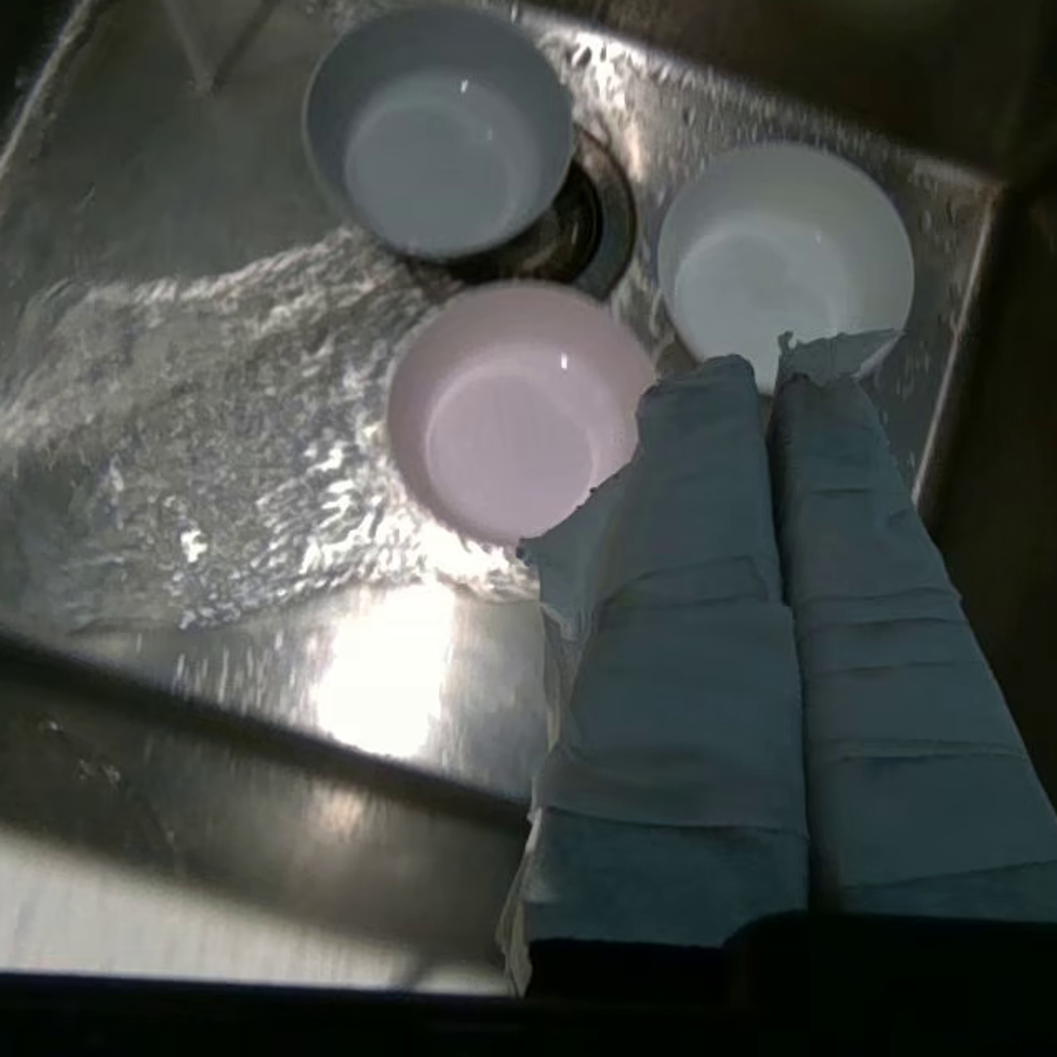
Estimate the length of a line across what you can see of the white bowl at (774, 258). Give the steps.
Physical span ≈ 11.9 cm
Opposite edges: (667, 305), (895, 207)
Apparent span = √((895 − 667)² + (305 − 207)²) = 248 px
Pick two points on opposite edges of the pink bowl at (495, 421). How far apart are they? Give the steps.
Physical span ≈ 12.4 cm
Opposite edges: (417, 500), (609, 308)
Apparent span = √((609 − 417)² + (500 − 308)²) = 272 px
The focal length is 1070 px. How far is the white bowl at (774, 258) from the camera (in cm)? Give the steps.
Depth = focal length × physical span ÷ apparent span = 1070 × 11.9 ÷ 248 = 51.3 cm
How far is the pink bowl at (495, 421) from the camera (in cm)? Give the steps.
Depth = focal length × physical span ÷ apparent span = 1070 × 12.4 ÷ 272 = 48.8 cm
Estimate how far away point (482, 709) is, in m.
0.478
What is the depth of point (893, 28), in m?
0.482
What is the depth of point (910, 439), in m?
0.530
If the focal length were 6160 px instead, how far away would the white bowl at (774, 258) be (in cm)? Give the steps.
Depth = focal length × physical span ÷ apparent span = 6160 × 11.9 ÷ 248 = 295.6 cm
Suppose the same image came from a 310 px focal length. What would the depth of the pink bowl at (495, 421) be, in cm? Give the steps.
Depth = focal length × physical span ÷ apparent span = 310 × 12.4 ÷ 272 = 14.1 cm
